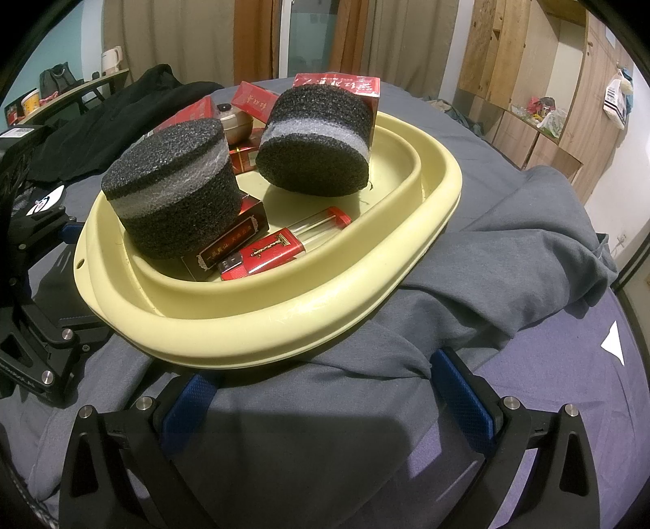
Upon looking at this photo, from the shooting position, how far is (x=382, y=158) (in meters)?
0.187

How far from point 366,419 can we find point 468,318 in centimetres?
6.5

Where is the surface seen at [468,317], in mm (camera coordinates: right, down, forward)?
(68, 23, 102)

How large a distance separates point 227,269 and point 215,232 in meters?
0.018

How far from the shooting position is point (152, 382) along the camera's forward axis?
90mm

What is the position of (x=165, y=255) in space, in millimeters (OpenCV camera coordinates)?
(-74, -7, 102)

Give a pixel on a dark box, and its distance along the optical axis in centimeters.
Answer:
(228, 243), 11.6 centimeters

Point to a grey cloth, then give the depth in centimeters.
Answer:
(507, 260), 11.3 centimeters

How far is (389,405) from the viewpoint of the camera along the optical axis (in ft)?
0.300

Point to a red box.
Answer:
(336, 83)

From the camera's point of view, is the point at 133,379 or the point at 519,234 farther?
the point at 519,234

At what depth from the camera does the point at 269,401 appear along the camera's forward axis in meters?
0.089

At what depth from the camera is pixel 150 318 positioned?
0.229ft

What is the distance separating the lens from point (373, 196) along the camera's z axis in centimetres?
17.1

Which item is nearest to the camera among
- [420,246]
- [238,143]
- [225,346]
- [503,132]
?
[225,346]

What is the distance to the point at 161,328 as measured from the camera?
0.068 metres

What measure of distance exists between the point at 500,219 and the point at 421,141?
0.271ft

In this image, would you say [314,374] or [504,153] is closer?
[314,374]

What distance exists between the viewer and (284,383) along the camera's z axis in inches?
3.72

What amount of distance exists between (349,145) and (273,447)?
133mm

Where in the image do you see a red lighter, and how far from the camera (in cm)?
[267, 254], 11.2 cm
